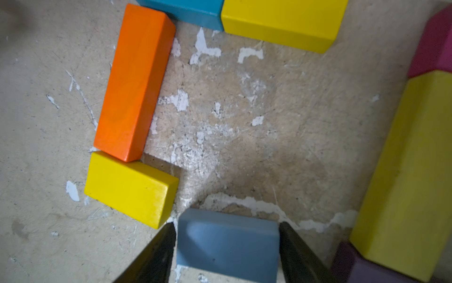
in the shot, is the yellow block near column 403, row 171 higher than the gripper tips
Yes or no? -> yes
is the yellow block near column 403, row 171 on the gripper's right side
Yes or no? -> yes
